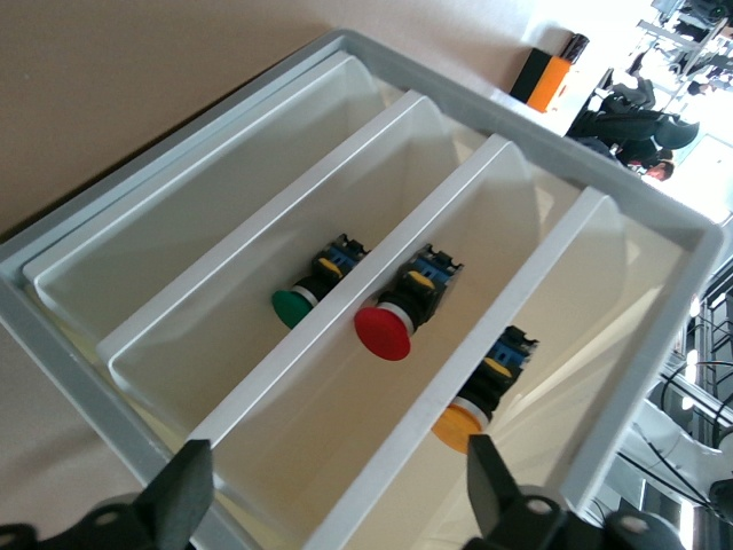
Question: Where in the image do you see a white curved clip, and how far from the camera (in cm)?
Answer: No white curved clip in view.

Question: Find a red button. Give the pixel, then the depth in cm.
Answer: [383, 330], 23.5 centimetres

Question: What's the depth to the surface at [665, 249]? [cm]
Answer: 24.4

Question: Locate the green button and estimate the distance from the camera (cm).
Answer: [301, 301], 25.0 centimetres

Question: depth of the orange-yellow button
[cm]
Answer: 22.2

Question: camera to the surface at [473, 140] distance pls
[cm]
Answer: 28.6

